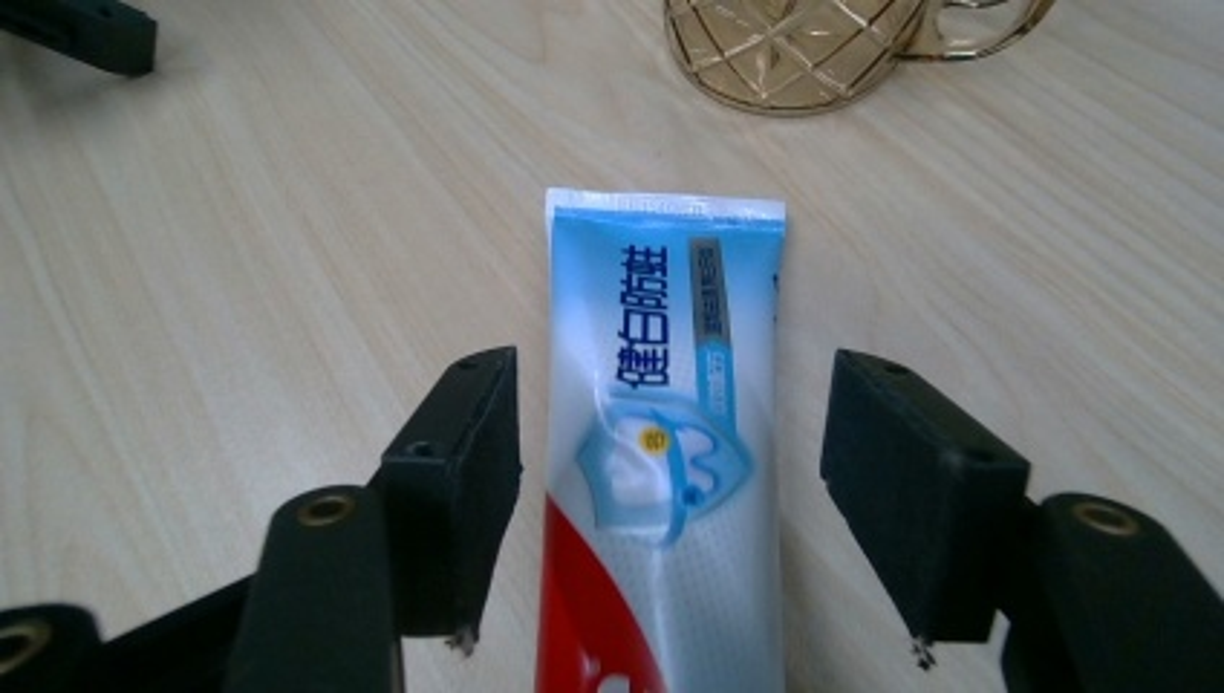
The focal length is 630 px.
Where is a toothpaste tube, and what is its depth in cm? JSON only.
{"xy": [659, 599], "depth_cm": 10.5}
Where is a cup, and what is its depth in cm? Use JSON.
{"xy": [783, 56], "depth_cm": 15.9}
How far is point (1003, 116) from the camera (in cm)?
16.9
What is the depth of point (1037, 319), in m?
0.144
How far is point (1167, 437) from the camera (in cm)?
13.1
